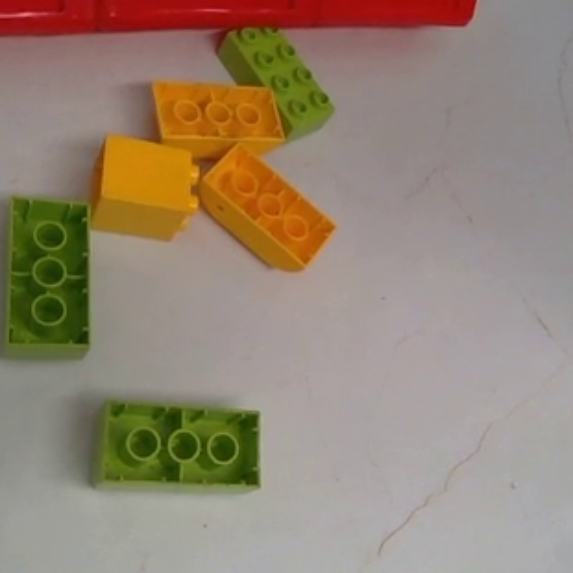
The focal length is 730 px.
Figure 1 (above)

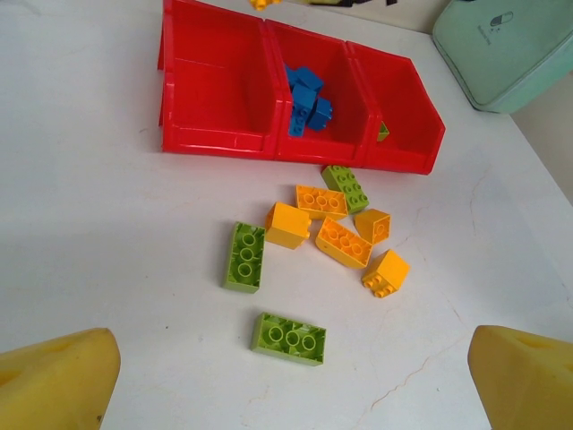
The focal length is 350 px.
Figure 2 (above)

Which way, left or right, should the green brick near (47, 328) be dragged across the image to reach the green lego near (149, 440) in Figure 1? right
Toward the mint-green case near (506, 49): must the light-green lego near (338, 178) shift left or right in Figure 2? right
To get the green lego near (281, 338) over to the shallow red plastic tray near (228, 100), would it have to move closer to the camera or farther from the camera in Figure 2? farther
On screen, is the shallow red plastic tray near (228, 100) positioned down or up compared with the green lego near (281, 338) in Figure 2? up
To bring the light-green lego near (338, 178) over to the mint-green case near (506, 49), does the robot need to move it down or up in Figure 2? up
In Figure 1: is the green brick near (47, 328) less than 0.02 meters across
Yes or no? No
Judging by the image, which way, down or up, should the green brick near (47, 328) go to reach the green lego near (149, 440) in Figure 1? down
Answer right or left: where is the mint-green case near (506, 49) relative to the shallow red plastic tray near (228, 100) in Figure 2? right
